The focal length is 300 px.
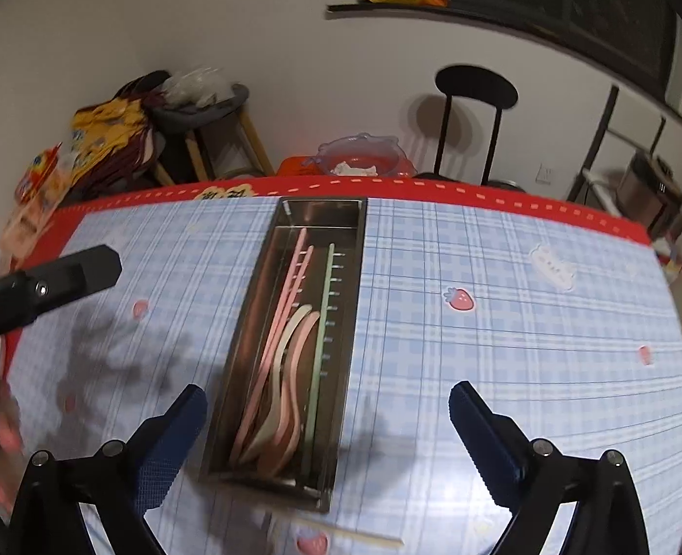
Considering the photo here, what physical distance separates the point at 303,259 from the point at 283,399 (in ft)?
0.498

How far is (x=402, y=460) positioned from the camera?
200 mm

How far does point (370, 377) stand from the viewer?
24.2cm

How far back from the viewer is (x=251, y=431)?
7.95 inches

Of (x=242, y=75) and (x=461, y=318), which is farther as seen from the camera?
(x=242, y=75)

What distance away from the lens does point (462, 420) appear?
3.68 inches

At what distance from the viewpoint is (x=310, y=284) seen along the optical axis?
0.299 m

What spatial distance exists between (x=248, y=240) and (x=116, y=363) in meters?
0.216

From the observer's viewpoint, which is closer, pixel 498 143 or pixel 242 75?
pixel 242 75

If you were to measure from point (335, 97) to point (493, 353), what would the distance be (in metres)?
1.011

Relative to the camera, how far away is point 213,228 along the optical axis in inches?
14.33

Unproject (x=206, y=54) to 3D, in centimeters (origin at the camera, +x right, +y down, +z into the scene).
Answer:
(-47.1, -82.7, 79.3)

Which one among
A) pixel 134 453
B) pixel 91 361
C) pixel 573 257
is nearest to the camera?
pixel 134 453

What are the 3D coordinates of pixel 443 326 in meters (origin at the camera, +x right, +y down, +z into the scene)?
(0.095, 0.044, 0.263)

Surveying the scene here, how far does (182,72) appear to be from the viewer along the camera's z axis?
746 mm

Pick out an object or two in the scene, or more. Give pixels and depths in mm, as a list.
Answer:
- worktop (499, 365): 235 mm
- long steel tray (249, 306): 244 mm
- green chopstick (322, 326): 266 mm

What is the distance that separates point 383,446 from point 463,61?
1.078 m

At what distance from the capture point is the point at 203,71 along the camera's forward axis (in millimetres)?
695
